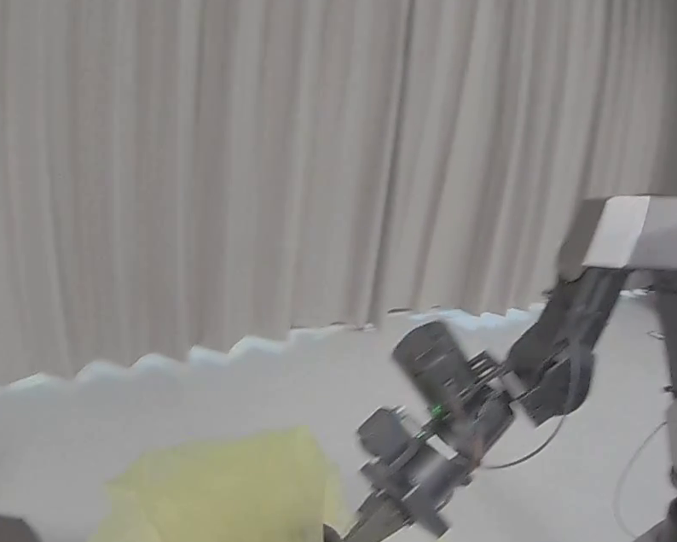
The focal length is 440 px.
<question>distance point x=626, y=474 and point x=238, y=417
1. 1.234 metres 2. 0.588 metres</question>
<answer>1.</answer>
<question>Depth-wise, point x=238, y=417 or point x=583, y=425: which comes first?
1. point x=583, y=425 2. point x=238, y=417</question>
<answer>2.</answer>
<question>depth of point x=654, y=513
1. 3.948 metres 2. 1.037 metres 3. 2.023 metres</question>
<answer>2.</answer>
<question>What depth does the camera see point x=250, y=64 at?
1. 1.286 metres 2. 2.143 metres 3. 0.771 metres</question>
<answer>1.</answer>
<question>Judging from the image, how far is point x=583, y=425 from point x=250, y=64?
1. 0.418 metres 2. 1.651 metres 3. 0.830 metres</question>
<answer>2.</answer>
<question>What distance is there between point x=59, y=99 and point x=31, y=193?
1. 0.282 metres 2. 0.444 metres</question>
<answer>1.</answer>
